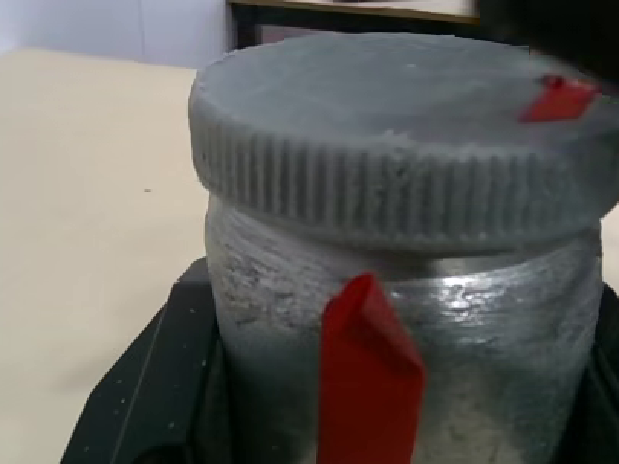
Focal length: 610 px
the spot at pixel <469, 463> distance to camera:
6.1 cm
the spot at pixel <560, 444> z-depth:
6.6 cm
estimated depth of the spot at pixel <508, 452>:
6.2 cm
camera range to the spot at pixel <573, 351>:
6.2 cm
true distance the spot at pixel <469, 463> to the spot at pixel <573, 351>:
1.6 cm
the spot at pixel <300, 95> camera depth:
6.3 cm
